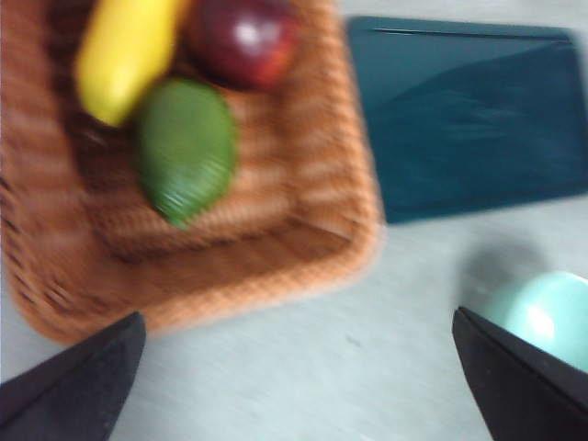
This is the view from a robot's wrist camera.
### Robot self-check: advance 250 millimetres in gripper direction; still short of the banana?
No

### How far in the gripper's pointing direction does the dark red fruit lie beyond the fingertips? In mm, please. Tell me briefly.
Approx. 154 millimetres.

### What's the straight-line gap from fingertip to the avocado? In mm, please. Tell me briefly.
142 millimetres.

### Compute the distance from the fingertips to the wicker basket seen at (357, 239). In mm, please. Tell me briefly.
approx 139 millimetres

